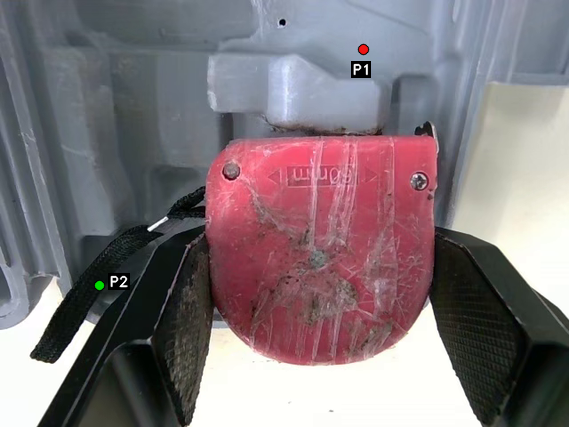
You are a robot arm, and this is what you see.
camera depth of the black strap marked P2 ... 10cm
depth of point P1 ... 9cm
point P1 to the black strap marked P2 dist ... 10cm
